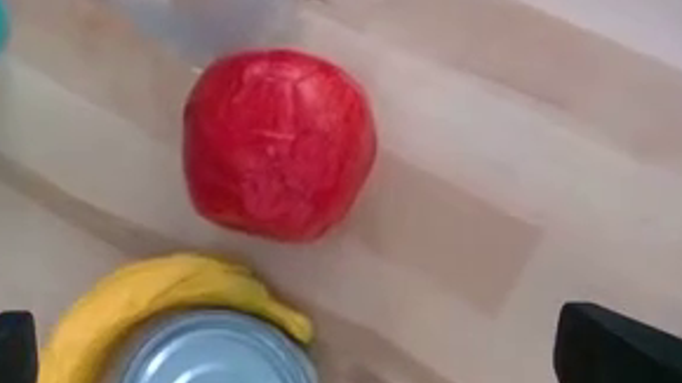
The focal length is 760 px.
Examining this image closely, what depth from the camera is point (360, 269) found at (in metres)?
0.340

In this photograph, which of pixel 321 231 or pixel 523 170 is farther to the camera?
pixel 523 170

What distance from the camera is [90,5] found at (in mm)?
380

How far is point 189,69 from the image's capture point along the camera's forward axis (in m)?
0.367

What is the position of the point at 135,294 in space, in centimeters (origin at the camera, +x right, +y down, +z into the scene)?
(-8.8, 4.4, 31.6)

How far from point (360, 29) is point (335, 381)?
16.1cm

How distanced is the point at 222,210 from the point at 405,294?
9.4 centimetres

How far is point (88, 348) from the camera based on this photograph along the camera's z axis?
1.023 feet

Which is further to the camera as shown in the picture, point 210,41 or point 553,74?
point 553,74

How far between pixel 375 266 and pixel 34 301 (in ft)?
0.537

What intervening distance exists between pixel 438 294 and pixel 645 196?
9.4 cm

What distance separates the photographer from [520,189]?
34.1 cm

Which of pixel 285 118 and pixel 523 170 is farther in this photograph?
pixel 523 170

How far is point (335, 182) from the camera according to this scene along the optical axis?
289mm

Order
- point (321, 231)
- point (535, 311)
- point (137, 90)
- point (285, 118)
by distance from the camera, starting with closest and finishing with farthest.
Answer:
point (285, 118)
point (321, 231)
point (535, 311)
point (137, 90)

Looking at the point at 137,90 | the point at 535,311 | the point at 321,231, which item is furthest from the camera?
the point at 137,90

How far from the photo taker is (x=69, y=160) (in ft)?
1.195

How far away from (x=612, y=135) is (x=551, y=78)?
0.035 meters

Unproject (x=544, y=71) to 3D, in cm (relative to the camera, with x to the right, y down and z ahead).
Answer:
(8.8, -5.2, 35.0)

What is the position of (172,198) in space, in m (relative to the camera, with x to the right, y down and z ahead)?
(-0.080, 0.003, 0.355)

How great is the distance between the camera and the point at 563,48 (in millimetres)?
351

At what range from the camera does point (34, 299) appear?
35.2 centimetres

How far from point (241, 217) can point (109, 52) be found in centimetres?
13.9
